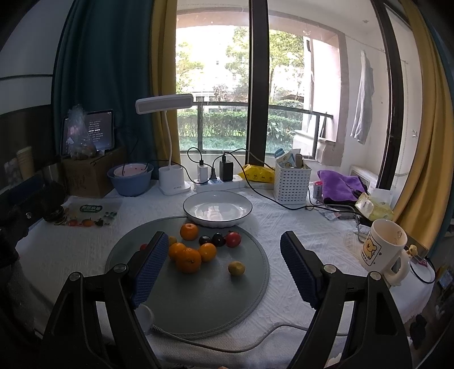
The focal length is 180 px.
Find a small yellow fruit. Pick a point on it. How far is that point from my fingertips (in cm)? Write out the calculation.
Where the fingertips would meet: at (225, 234), depth ~ 12.9 cm
Small yellow fruit: at (236, 267), depth ~ 26.4 cm
Forward = object depth - fingertip depth = 26.4 - 12.9 = 13.5 cm
Right of the fingertips ~ 1.9 cm
Down from the fingertips ~ 9.8 cm
Distance = sqrt(forward**2 + right**2 + down**2) = sqrt(13.5**2 + 1.9**2 + 9.8**2) = 16.8 cm
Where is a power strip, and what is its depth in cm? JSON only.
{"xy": [218, 182], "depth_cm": 61.0}
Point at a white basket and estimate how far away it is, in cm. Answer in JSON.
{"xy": [292, 184], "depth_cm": 48.5}
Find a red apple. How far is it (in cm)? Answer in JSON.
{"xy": [233, 239], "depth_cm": 33.1}
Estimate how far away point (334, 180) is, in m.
0.515
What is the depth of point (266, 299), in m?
0.225
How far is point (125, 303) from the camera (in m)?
0.050
